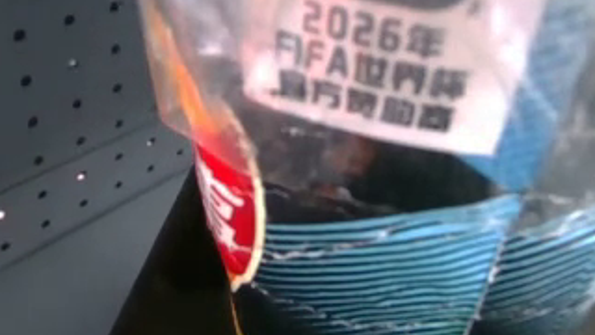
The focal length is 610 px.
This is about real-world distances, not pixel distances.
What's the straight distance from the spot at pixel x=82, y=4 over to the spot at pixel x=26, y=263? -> About 0.156 m apart.
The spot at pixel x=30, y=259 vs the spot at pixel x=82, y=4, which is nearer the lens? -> It looks like the spot at pixel x=82, y=4 is nearer.
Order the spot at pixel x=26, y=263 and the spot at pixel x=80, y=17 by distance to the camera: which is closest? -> The spot at pixel x=80, y=17.
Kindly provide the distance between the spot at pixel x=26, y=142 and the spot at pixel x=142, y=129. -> My estimate is 0.077 m.
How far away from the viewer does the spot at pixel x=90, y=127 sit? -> The camera is 0.336 m from the spot at pixel x=90, y=127.
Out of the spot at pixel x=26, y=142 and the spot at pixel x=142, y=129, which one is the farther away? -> The spot at pixel x=142, y=129 is further away.
